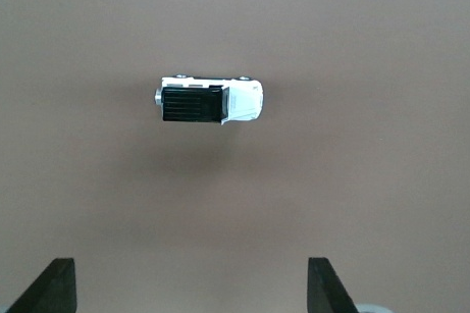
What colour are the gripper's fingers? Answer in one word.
Black

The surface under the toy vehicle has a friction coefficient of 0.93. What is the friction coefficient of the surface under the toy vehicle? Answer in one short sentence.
The surface's friction coefficient is 0.93.

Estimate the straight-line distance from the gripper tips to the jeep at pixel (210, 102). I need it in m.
0.306 m.

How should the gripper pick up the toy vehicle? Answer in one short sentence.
Grip it gently across its narrow sides, as it may roll if pushed along its length.

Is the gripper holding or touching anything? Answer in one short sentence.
No, the gripper's fingers are open and nothing is between them.

